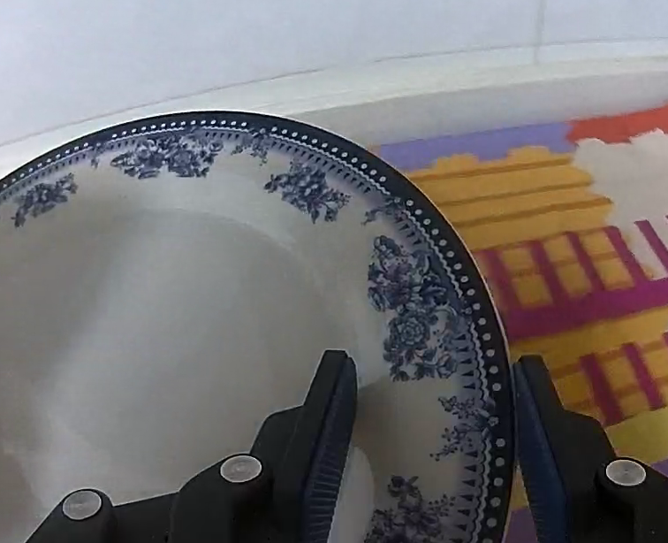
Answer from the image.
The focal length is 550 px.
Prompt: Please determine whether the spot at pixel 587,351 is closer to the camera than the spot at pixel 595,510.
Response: no

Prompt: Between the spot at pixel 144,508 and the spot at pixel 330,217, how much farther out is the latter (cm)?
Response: 7.4 centimeters

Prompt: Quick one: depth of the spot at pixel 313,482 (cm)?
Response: 8.3 centimeters

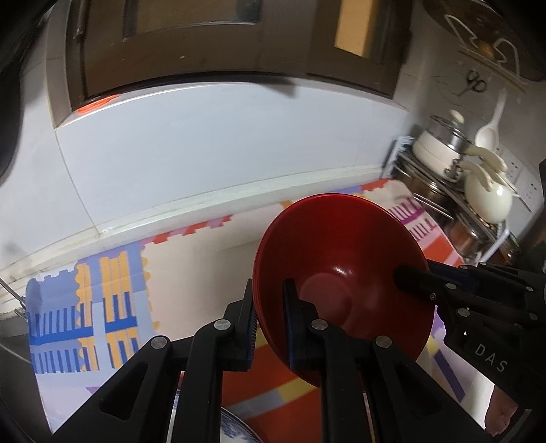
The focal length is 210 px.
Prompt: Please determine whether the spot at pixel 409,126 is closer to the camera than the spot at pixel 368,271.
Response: no

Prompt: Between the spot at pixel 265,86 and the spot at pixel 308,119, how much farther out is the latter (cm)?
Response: 7.6 centimeters

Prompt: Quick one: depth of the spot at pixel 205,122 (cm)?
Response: 25.8 centimeters

